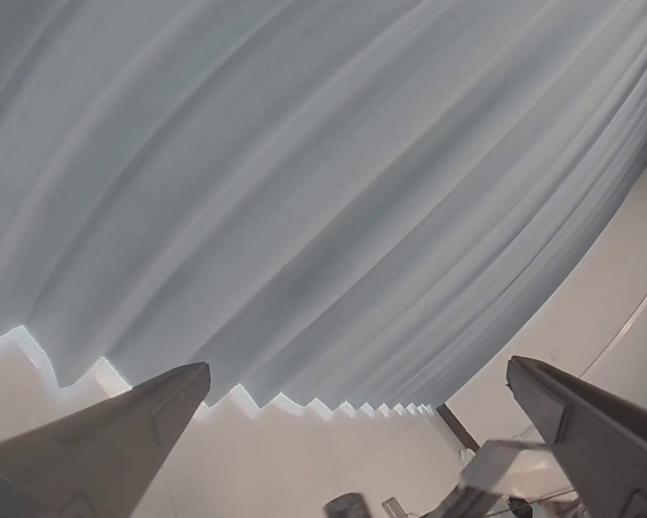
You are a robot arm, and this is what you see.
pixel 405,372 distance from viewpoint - 1417 mm
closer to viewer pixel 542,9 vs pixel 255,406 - pixel 542,9
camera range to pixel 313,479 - 907 mm
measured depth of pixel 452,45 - 473 mm
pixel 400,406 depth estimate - 1788 mm
